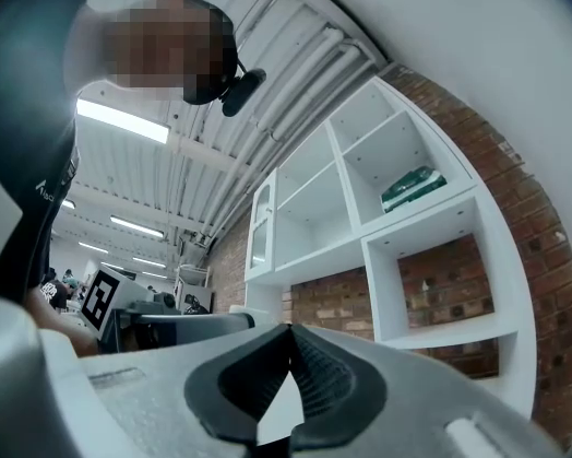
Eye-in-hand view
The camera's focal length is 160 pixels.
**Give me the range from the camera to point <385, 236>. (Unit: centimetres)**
Around 35.5 cm

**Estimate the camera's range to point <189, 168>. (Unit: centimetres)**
Around 221.5 cm

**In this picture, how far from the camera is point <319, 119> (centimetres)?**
Around 134.5 cm

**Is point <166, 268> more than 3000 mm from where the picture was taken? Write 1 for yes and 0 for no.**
1

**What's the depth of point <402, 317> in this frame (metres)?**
Around 0.369 m

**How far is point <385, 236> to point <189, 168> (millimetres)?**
Around 2671 mm

